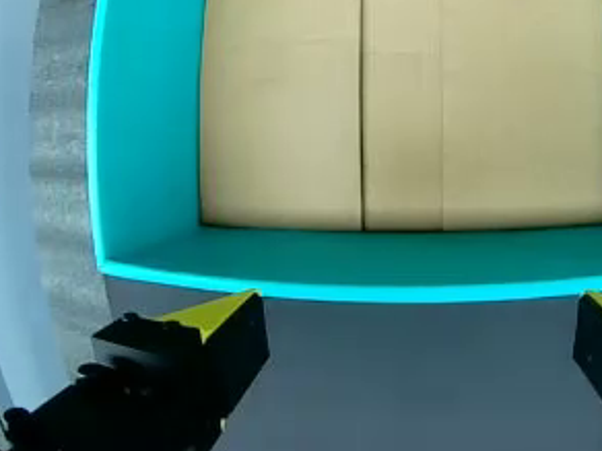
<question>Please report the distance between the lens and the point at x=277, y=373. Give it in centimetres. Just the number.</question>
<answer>40.6</answer>
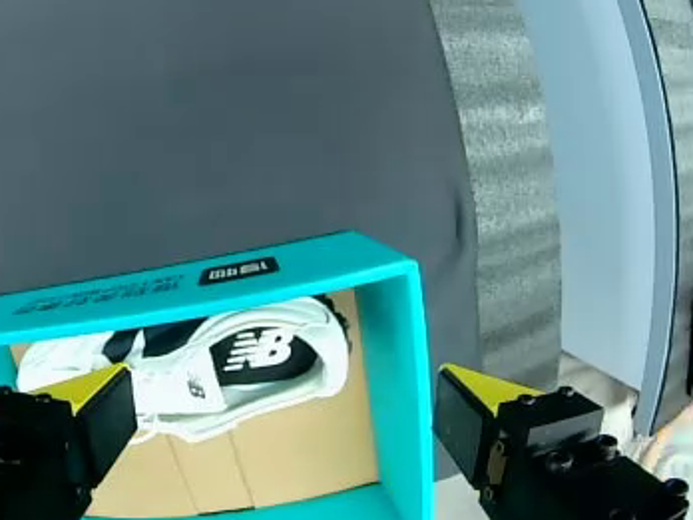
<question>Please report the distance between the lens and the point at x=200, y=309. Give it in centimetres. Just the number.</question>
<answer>22.7</answer>
